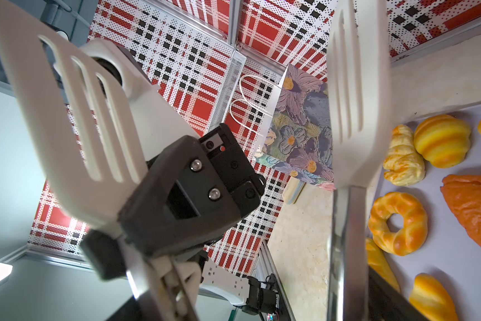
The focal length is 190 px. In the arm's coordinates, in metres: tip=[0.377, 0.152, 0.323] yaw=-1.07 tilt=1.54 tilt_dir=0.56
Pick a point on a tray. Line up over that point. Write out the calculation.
Tray: at (459, 260)
Where the gripper would land: (260, 269)
Gap right in the image ~ -0.006 m (as if seen from straight overhead; perspective puts the point's pixel right of the landing spot)
Gap up in the image ~ 0.098 m
Image right, in the arm's axes = (cos(yaw), sin(yaw)) = (cos(-1.07), sin(-1.07)) = (0.480, -0.877)
Image up, in the arm's axes = (-sin(yaw), cos(yaw)) = (0.877, 0.480)
Move = gap right * image right + gap up * image up = -0.006 * (0.480, -0.877) + 0.098 * (0.877, 0.480) = (0.083, 0.052) m
Goal = tip + move = (0.377, 0.152) + (0.083, 0.052) = (0.460, 0.204) m
Length of the move = sqrt(0.083**2 + 0.052**2) = 0.098 m
Lined up before the move (within 0.02 m)? 0.098 >= 0.02, so no
